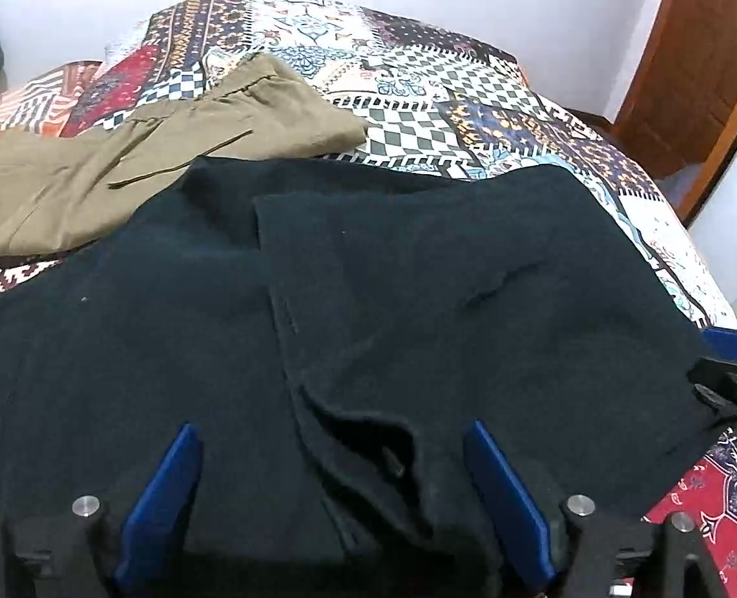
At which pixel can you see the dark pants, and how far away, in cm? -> column 227, row 318, 14.0 centimetres
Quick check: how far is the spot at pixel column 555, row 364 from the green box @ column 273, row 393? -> I can't find the green box in this picture.
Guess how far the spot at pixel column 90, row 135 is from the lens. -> Maybe 31.9 centimetres.
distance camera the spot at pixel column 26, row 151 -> 25.3 centimetres, roughly.
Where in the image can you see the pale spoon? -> No pale spoon in view, so I can't say.
